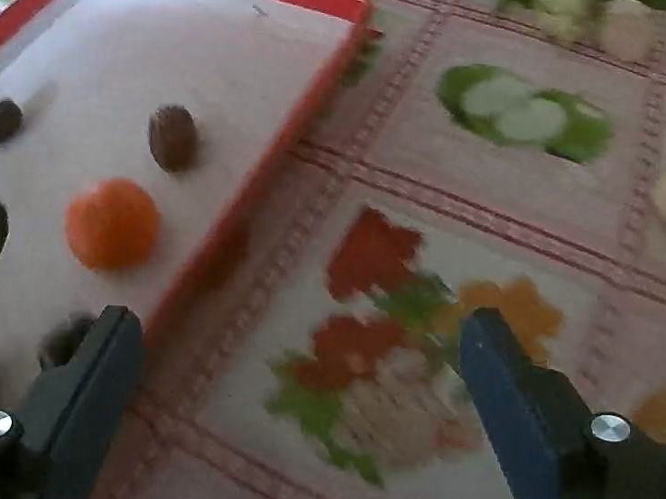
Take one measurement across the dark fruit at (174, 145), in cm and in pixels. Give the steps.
Actual size ≈ 2.8 cm
Endpoints: (167, 106), (180, 170)
Apparent size = sqrt((180 - 167)^2 + (170 - 106)^2) = 65 px
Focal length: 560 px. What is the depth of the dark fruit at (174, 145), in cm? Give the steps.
Depth = focal length * actual size / apparent size = 560 * 2.8 / 65 = 24.1 cm
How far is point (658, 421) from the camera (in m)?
0.15
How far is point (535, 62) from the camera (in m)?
0.26
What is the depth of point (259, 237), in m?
0.21
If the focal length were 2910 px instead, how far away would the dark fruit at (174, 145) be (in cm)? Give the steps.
Depth = focal length * actual size / apparent size = 2910 * 2.8 / 65 = 125.4 cm
